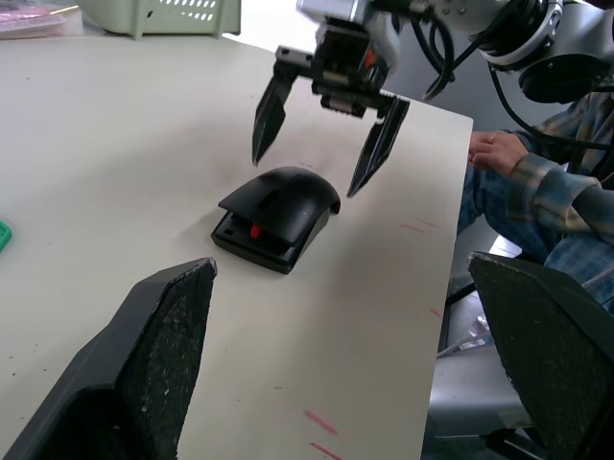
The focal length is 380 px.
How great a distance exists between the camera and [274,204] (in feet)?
0.796

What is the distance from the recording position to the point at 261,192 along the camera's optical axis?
0.251 meters

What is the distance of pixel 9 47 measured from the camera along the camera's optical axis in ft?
1.508

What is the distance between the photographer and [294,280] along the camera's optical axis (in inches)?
9.06

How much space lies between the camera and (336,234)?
0.283m

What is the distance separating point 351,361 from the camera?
18.9 cm

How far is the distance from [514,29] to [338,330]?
0.277 meters

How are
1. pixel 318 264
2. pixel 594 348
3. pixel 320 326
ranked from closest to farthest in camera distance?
1. pixel 594 348
2. pixel 320 326
3. pixel 318 264

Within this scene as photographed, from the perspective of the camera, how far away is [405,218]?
327 mm

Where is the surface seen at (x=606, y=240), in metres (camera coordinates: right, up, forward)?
(0.489, -0.011, 0.606)

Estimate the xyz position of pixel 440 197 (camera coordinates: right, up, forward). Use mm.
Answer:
(135, 36, 381)

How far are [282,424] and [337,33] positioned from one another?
23.4cm

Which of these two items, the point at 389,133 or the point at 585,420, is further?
the point at 389,133

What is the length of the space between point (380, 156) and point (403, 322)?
126 millimetres

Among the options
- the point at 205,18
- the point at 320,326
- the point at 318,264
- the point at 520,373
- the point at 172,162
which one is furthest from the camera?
the point at 205,18

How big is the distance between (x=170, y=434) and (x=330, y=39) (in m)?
0.251

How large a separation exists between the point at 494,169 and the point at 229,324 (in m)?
0.742

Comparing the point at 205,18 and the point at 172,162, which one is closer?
the point at 172,162

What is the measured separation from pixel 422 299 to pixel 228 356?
0.131 metres

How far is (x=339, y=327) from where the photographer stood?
0.206 metres

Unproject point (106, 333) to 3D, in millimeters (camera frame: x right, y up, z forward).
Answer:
(-34, -17, 63)

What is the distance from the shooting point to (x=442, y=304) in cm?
24.5

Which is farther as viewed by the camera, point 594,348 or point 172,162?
point 172,162
